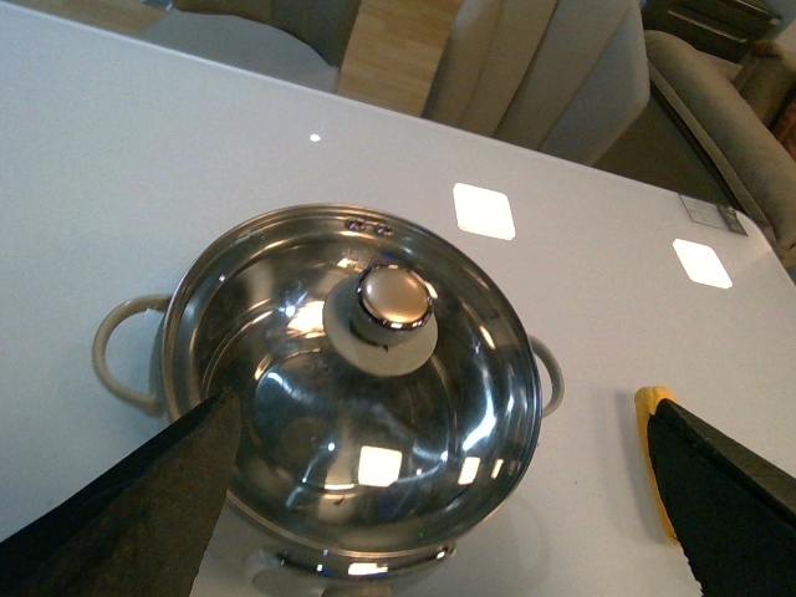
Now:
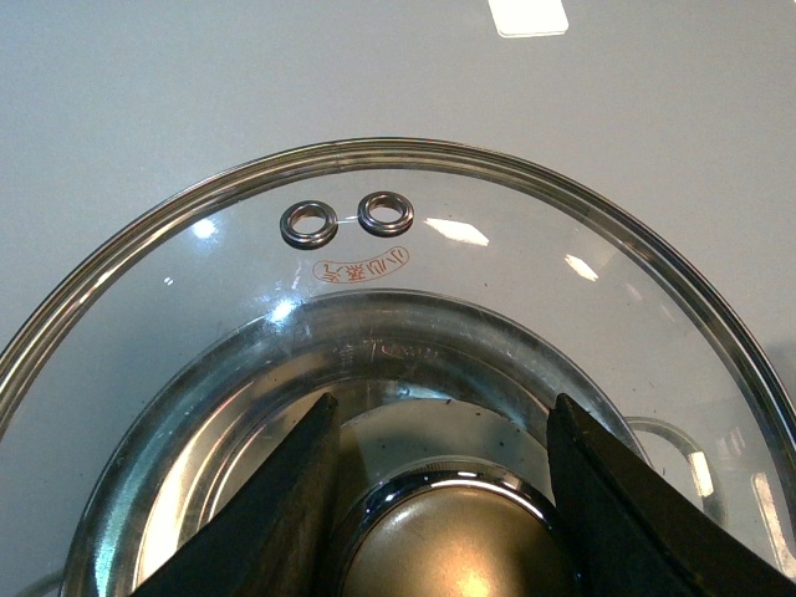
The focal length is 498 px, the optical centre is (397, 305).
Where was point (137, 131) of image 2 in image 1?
[215, 138]
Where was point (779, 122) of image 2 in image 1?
[641, 263]
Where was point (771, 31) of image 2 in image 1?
[642, 215]
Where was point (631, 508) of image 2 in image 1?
on the gripper
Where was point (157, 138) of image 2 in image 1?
[227, 146]
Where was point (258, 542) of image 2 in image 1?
on the gripper
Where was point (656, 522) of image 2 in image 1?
on the gripper
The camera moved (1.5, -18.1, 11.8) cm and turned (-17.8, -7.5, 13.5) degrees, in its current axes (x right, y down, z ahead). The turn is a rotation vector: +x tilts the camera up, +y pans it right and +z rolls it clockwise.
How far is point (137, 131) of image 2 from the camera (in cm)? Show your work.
Same point in image 1: (215, 138)
Lens distortion: small
With the camera's turn undone = (215, 138) rotated by (17.8, 7.5, -13.5) degrees = (208, 3)
Disparity in y = 3 - 131 = -128 px
Pixels from centre = 3 - 305 = -302 px
Depth = (focal length * move down - pixels from centre * move ahead) / disparity = (498 * (-18.1) - (-302) * 11.8) / (-128) = (-9013.8 - (-3563.6)) / (-128) = -5450.2 / (-128) = 42.6 cm
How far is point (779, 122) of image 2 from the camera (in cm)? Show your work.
Same point in image 1: (641, 263)
Lens distortion: small
With the camera's turn undone = (641, 263) rotated by (17.8, 7.5, -13.5) degrees = (719, 10)
Disparity in y = 10 - 122 = -112 px
Pixels from centre = 10 - 305 = -295 px
Depth = (focal length * move down - pixels from centre * move ahead) / disparity = (498 * (-18.1) - (-295) * 11.8) / (-112) = (-9013.8 - (-3481)) / (-112) = -5532.8 / (-112) = 49.4 cm
